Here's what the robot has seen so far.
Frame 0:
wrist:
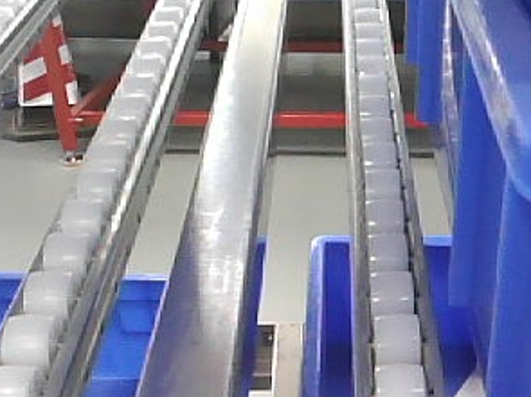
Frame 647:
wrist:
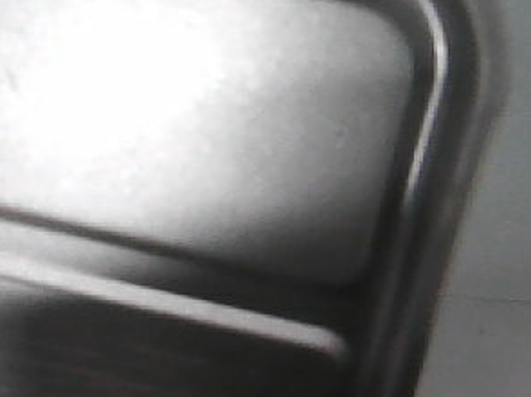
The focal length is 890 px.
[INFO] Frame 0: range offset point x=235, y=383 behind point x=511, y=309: 8.6 centimeters
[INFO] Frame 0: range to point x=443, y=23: 57.1 centimeters
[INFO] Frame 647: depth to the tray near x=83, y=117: 11.8 centimeters
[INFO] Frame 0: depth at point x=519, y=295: 26.8 centimeters
